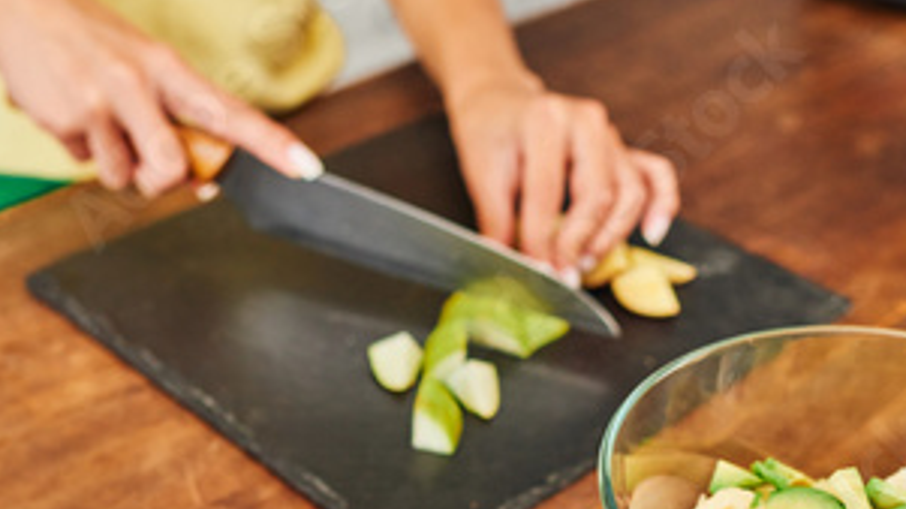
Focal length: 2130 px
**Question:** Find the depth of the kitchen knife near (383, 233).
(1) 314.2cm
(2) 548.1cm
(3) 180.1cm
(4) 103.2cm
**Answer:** (4) 103.2cm

